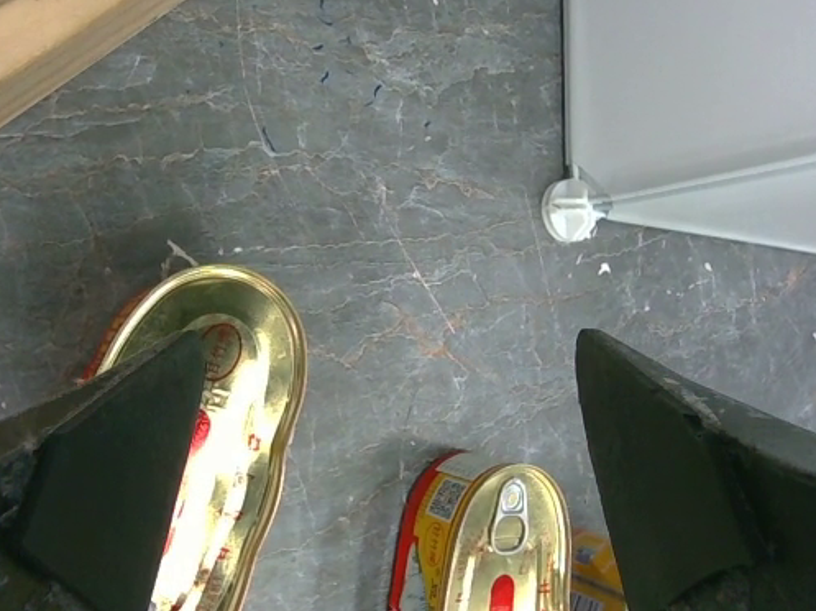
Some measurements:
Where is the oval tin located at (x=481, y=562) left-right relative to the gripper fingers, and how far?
Right: 3.9 centimeters.
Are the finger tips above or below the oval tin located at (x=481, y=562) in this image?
Above.
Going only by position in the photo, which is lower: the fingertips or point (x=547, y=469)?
Point (x=547, y=469).
